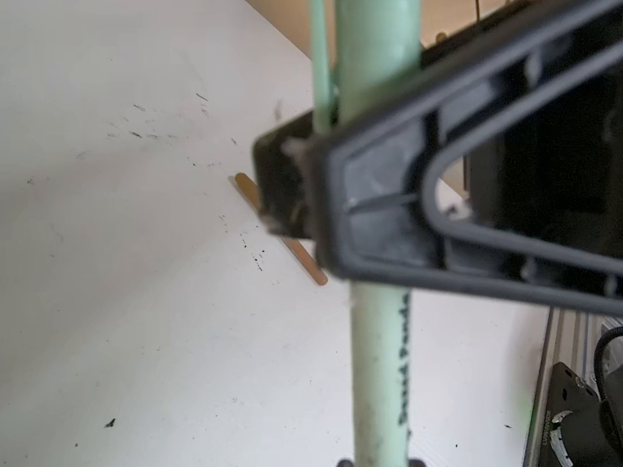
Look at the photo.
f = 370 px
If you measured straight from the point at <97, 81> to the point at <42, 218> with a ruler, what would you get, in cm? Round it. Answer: approx 16 centimetres
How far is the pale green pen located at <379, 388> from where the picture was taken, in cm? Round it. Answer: 6 centimetres from the camera.
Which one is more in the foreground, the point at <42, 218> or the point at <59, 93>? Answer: Looks like the point at <42, 218>.
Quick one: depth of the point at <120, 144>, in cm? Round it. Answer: It's about 38 centimetres away.
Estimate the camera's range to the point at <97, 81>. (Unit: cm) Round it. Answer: Its depth is about 42 centimetres.
